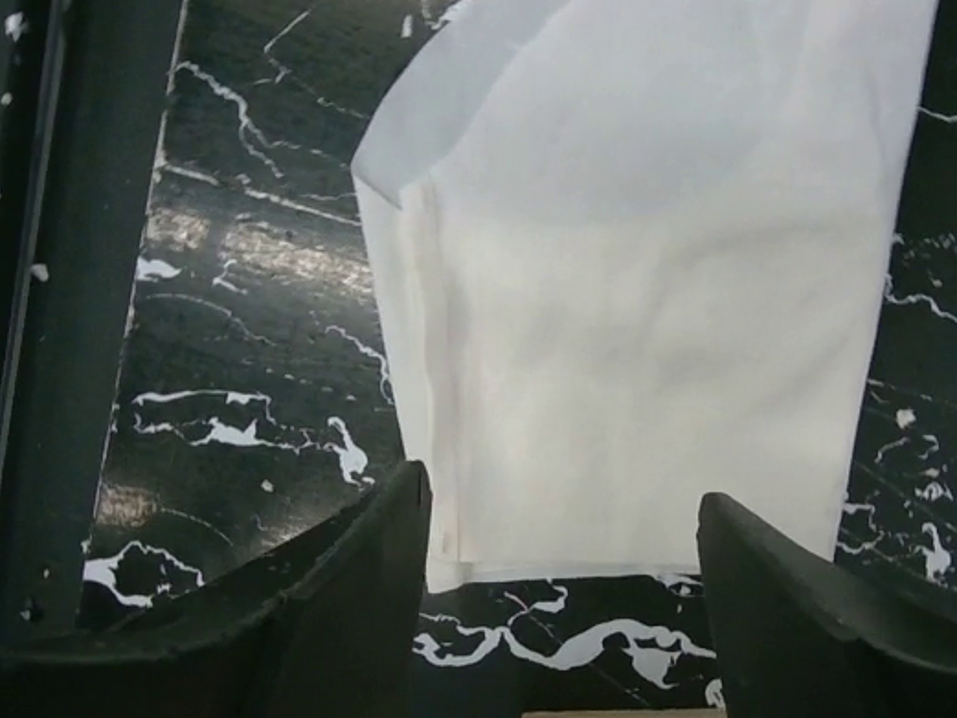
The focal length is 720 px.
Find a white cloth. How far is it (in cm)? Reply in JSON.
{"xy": [629, 177], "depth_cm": 22.5}
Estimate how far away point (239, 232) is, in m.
0.223
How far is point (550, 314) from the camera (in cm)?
23.3
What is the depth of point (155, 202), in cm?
22.0
